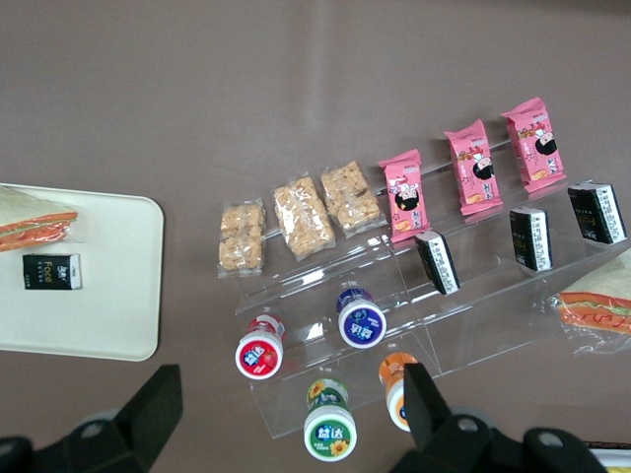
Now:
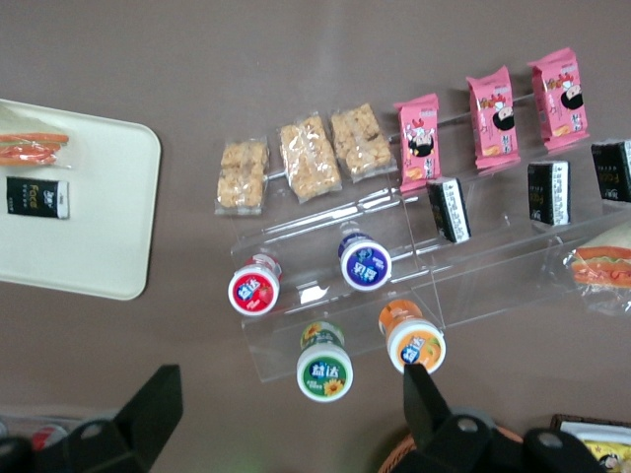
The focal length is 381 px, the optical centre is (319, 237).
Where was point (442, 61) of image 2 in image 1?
[421, 115]
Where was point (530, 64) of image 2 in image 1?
[504, 115]
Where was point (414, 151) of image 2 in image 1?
[401, 205]
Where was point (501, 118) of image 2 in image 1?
[480, 168]
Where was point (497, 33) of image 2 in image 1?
[471, 85]
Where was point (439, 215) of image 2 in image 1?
[428, 268]
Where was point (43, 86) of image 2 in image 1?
[52, 168]
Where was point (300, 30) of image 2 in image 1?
[285, 97]
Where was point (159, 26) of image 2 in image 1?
[154, 105]
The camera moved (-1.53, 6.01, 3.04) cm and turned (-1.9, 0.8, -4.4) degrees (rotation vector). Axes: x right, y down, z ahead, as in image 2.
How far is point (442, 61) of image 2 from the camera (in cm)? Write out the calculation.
Match in image 1: (421, 115)
Lens distortion: small
Corrected for the turn = (421, 115) rotated by (1.9, -0.8, 4.4) degrees = (426, 110)
Parallax in y = 110 - 61 = 49 px
Pixels from centre = 110 - 237 = -127 px
Depth = (focal length × move down - pixels from centre × move ahead) / parallax = (381 × 6.01 - (-127) × 3.04) / 49 = (2289.81 - (-386.08)) / 49 = 2675.89 / 49 = 54.6 cm
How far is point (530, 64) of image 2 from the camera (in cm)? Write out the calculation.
Match in image 1: (504, 115)
Lens distortion: small
Corrected for the turn = (504, 115) rotated by (1.9, -0.8, 4.4) degrees = (509, 116)
Parallax in y = 116 - 64 = 52 px
Pixels from centre = 116 - 237 = -121 px
Depth = (focal length × move down - pixels from centre × move ahead) / parallax = (381 × 6.01 - (-121) × 3.04) / 52 = (2289.81 - (-367.84)) / 52 = 2657.65 / 52 = 51.1 cm
